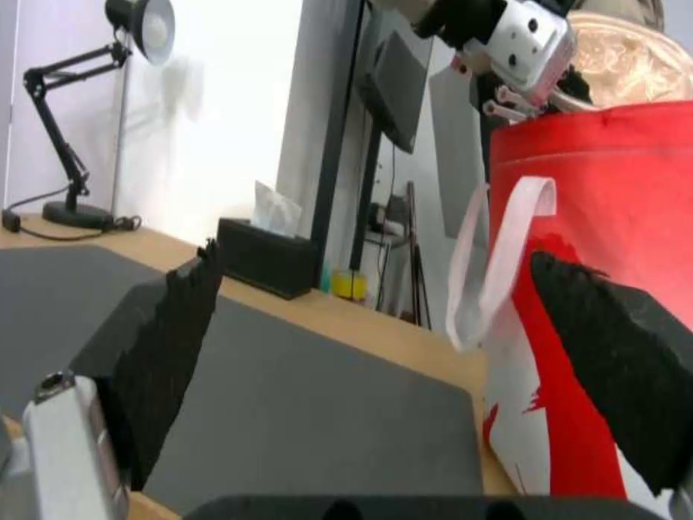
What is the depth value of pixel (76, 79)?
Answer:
962 millimeters
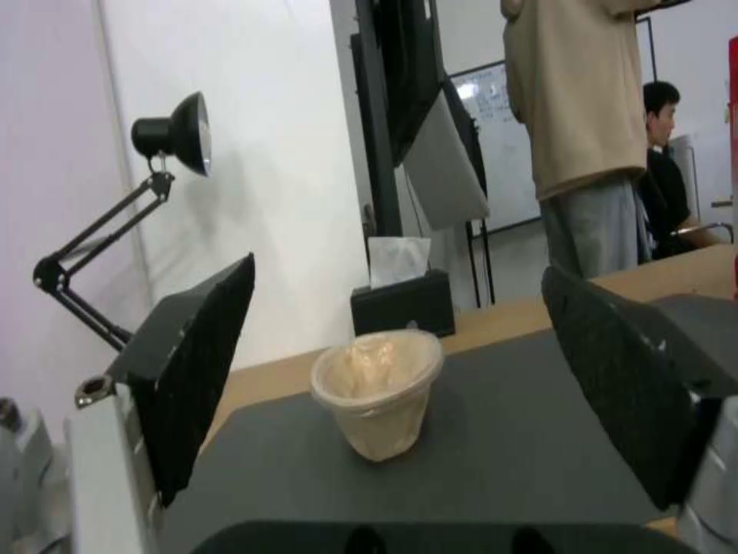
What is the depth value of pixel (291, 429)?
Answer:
518 millimeters
